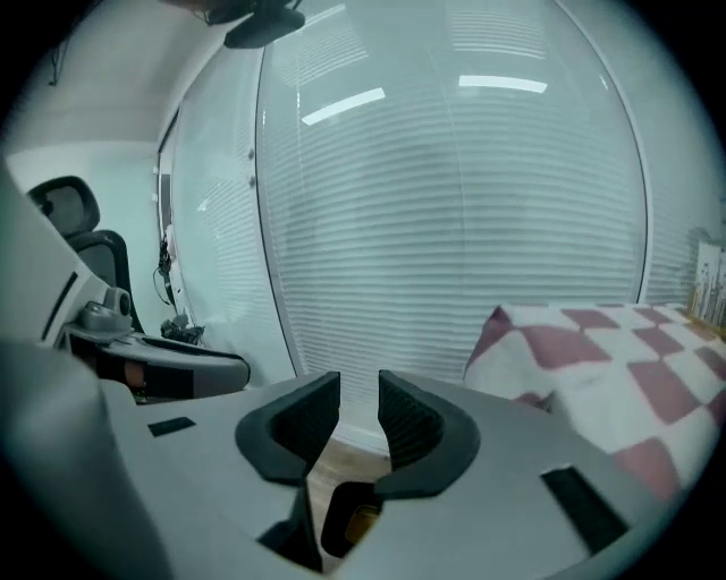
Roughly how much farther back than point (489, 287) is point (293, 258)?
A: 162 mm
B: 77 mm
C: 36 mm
A
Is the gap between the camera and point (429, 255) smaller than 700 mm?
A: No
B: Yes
B
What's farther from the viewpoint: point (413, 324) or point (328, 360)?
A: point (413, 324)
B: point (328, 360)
B
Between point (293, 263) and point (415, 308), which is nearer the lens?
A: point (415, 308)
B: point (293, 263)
A
